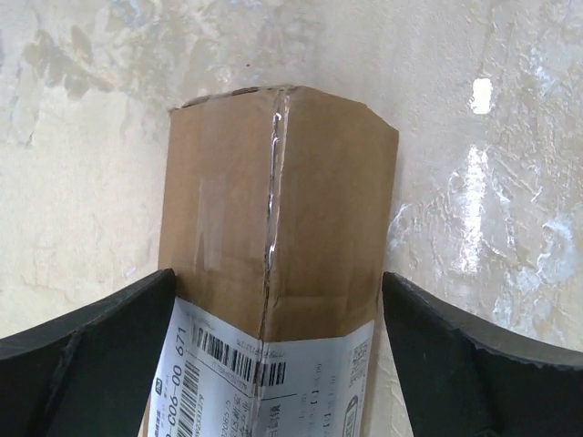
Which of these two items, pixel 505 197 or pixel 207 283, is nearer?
pixel 207 283

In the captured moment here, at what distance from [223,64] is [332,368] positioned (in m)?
0.180

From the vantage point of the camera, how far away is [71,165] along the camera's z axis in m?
0.235

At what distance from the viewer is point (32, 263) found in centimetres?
24.2

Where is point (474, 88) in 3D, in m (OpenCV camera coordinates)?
(0.093, -0.070, 0.186)

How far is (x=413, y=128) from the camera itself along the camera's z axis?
192 mm

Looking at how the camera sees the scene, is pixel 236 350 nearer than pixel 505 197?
Yes

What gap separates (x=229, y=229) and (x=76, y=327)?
5.2 centimetres

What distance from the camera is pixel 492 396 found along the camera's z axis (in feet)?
0.222

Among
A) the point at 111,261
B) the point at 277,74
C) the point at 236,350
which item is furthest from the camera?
the point at 111,261

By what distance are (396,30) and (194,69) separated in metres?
0.120

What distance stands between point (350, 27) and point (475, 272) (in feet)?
0.495

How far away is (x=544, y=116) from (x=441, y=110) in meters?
0.050

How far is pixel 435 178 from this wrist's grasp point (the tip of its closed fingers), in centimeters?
10.4

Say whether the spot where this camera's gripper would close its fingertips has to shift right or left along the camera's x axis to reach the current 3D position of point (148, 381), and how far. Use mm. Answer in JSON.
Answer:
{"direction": "left", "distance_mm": 43}

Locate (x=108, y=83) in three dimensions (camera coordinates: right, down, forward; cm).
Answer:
(-12.2, -9.0, 22.8)

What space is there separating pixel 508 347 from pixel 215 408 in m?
0.096

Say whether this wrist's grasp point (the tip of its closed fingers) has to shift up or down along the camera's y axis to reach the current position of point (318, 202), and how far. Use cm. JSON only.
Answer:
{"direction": "up", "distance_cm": 3.1}

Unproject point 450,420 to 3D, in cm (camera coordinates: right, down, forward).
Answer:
(3.7, 4.8, 8.5)

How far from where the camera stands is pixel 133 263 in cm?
22.7

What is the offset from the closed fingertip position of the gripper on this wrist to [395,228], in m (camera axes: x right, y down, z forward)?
(0.062, -0.021, 0.047)

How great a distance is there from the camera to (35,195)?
241 mm

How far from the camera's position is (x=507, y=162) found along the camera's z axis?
183 millimetres

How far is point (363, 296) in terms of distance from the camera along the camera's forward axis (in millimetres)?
138

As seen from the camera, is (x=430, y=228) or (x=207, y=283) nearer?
(x=207, y=283)

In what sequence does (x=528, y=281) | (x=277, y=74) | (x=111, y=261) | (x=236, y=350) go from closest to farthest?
(x=236, y=350)
(x=528, y=281)
(x=277, y=74)
(x=111, y=261)

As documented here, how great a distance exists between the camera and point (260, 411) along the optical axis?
0.366ft
